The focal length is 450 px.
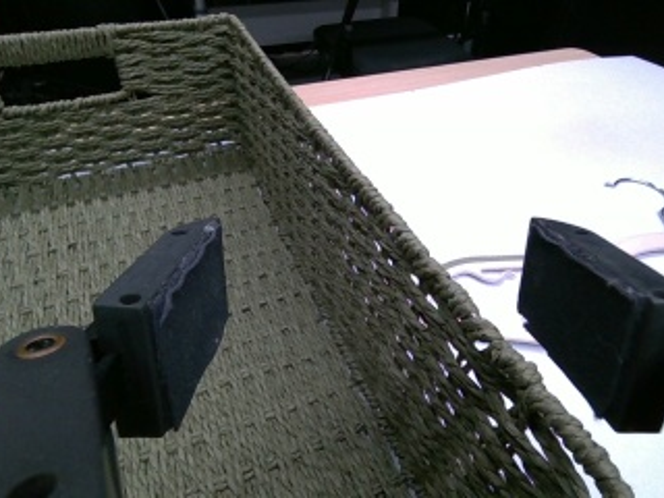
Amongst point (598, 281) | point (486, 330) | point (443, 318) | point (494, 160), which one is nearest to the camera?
point (598, 281)

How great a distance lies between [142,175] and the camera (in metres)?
0.38

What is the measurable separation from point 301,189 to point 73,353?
0.21m

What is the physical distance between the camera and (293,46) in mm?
1938

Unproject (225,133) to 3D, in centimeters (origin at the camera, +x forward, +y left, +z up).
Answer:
(40.1, 9.4, 10.2)

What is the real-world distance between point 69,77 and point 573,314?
1551 millimetres

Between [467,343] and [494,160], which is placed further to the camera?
[494,160]

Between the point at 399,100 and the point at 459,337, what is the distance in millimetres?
436

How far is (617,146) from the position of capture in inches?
18.47

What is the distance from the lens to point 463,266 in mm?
325

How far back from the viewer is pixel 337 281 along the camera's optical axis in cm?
24.5

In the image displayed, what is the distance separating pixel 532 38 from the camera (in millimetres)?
1336

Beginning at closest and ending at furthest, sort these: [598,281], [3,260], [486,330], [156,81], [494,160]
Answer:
[598,281]
[486,330]
[3,260]
[156,81]
[494,160]

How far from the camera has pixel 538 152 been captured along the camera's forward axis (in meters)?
0.45

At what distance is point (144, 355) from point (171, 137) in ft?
1.15

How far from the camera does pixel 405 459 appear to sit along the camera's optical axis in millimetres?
216

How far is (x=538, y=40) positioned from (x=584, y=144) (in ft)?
3.43

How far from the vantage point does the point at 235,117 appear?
396mm

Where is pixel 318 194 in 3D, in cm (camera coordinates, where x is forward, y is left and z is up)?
(24.0, 0.7, 2.9)

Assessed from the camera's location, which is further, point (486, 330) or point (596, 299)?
point (486, 330)

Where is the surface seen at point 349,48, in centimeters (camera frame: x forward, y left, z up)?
(112.2, -4.5, 50.2)

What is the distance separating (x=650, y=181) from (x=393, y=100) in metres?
0.28

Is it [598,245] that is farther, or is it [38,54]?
[38,54]
